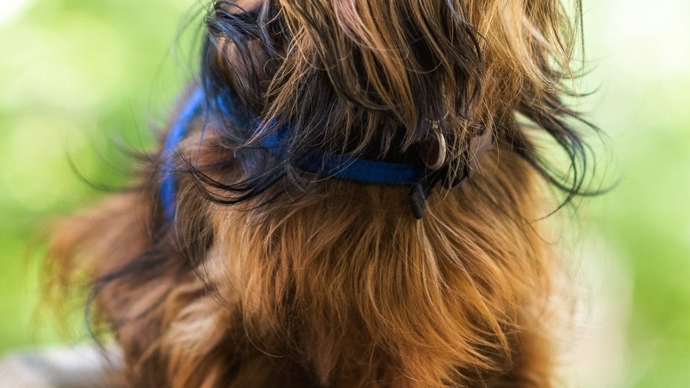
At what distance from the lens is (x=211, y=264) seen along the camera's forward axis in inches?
96.6

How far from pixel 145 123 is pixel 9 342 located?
377 centimetres

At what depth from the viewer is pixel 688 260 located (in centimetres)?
740

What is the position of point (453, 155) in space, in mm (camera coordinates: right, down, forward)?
(187, -66, 2283)

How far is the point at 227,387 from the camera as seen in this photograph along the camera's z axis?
2.48 m

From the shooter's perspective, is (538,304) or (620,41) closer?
(538,304)

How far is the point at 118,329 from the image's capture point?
112 inches

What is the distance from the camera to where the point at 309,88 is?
87.4 inches

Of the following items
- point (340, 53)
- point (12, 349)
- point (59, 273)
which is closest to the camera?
point (340, 53)

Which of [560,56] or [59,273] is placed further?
[59,273]

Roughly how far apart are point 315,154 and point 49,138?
16.8 ft

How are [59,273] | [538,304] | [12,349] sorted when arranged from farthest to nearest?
[12,349] > [59,273] > [538,304]

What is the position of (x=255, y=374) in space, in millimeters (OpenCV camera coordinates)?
(-163, 328, 2462)

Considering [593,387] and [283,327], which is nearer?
[283,327]

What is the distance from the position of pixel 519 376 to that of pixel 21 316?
469 cm

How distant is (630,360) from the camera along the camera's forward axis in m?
7.78

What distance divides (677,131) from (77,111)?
335 centimetres

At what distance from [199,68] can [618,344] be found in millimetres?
5627

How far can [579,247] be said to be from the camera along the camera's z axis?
9.16 feet

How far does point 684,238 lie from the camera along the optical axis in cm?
742

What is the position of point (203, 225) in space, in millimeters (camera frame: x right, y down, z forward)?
(-260, 57, 2481)

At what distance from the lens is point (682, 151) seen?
24.6 feet

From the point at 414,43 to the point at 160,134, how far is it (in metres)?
0.81
